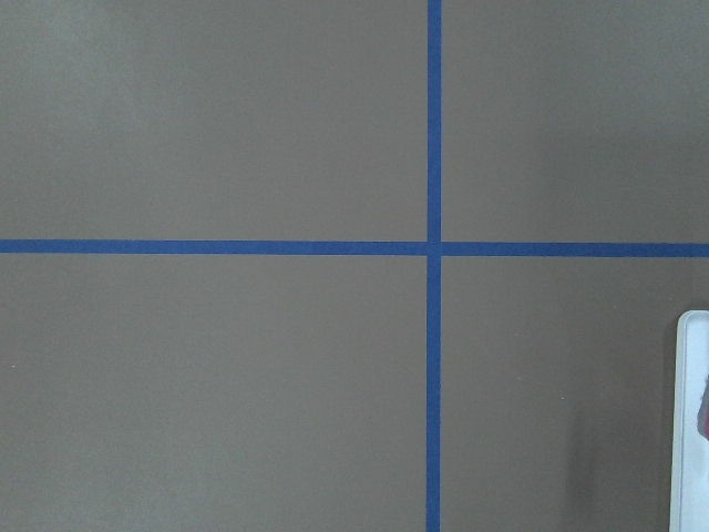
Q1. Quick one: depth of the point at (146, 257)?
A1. 377 millimetres

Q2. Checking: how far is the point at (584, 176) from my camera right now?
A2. 369 millimetres

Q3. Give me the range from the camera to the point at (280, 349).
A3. 374 millimetres

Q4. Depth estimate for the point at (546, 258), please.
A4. 370 millimetres

